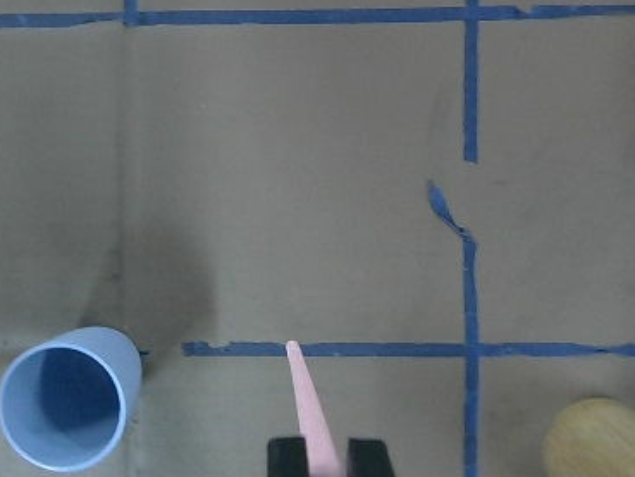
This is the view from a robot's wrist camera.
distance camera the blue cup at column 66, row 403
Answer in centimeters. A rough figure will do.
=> Approximately 56 centimeters.
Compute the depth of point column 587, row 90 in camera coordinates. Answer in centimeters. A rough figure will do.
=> 57 centimeters, roughly.
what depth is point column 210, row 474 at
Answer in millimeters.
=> Approximately 596 millimeters.
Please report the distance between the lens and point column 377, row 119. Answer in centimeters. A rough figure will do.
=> Depth: 57 centimeters.
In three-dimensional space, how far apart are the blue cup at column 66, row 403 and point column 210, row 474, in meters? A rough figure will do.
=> 0.12 meters
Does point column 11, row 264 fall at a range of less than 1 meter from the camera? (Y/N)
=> Y
